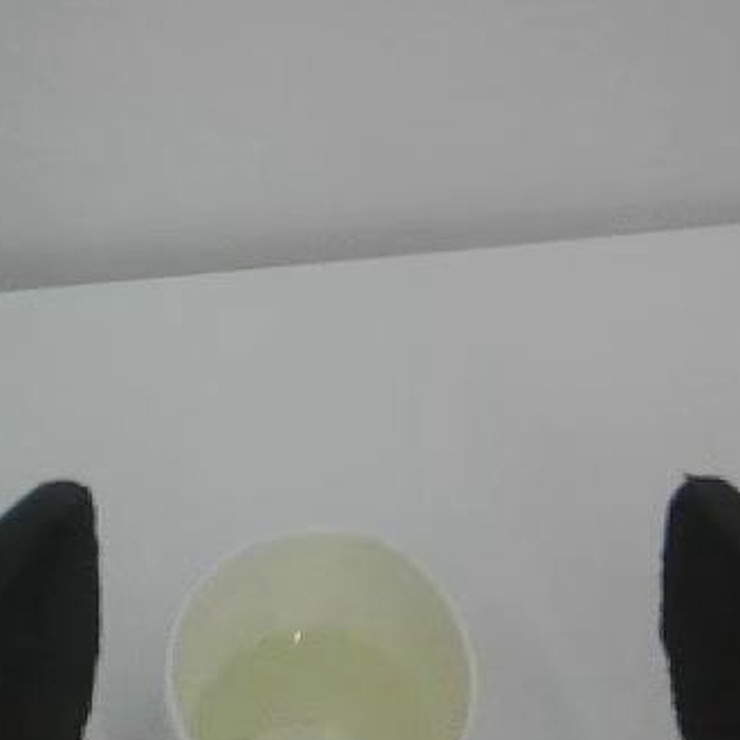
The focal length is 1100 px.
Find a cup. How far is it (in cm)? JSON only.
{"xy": [319, 653], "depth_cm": 29.3}
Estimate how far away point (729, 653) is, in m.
0.098
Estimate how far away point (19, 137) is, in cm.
46.6
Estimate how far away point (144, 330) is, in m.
0.459
